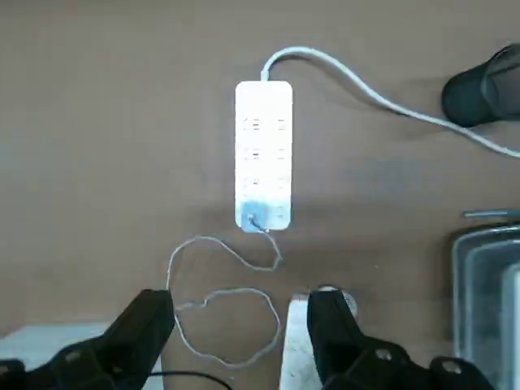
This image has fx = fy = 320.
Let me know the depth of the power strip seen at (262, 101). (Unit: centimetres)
44.6
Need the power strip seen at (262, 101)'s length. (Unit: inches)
8.3
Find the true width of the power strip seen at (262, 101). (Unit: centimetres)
7.9
